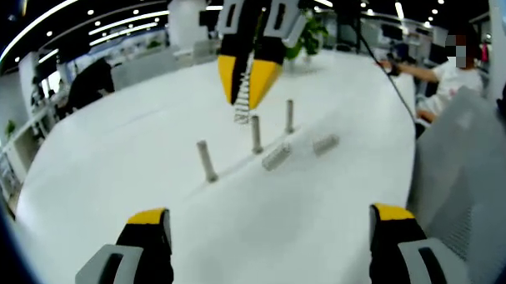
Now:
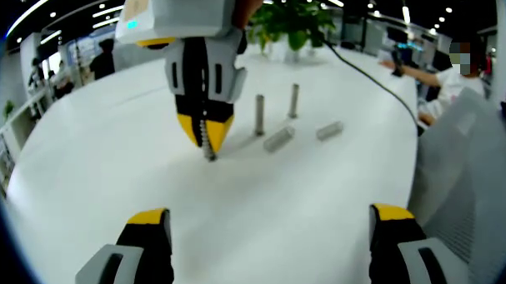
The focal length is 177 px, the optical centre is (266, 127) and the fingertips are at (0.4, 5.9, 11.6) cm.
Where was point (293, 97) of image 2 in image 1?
[288, 113]
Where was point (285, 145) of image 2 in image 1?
[282, 161]
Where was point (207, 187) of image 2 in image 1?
[210, 206]
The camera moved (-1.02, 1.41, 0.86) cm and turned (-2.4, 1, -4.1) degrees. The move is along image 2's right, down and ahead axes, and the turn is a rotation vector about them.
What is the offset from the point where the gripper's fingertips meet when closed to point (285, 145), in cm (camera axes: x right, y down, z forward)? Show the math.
In image 1: (282, 161)
Lens distortion: small
Corrected for the turn = (282, 161) rotated by (2.4, -1, 4.1) degrees = (277, 154)
Disparity in y = 154 − 145 = 9 px, too small to triangulate
Depth ≈ 23.7 cm
Right of the camera = (x − centre x) × depth / focal length = (285 − 266) × 23.7 / 177 = 2.5 cm
Down from the camera = (y − centre y) × depth / focal length = (145 − 127) × 23.7 / 177 = 2.4 cm
Offset = (right, down, depth) − fingertips = (2.5, 2.4, 23.7) − (0.4, 5.9, 11.6) = (2.1, -3.5, 12.1) cm
Between the fingers? no
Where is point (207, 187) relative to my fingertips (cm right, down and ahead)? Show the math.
In image 1: (210, 206)
Lens distortion: too large to triangulate
Depth ≈ 17.2 cm
Right of the camera ≈ -6.2 cm
Down from the camera ≈ 6.4 cm
Offset = (right, down, depth) − fingertips = (-6.2, 6.4, 17.2) − (0.4, 5.9, 11.6) = (-6.6, 0.5, 5.6) cm
Between the fingers? no
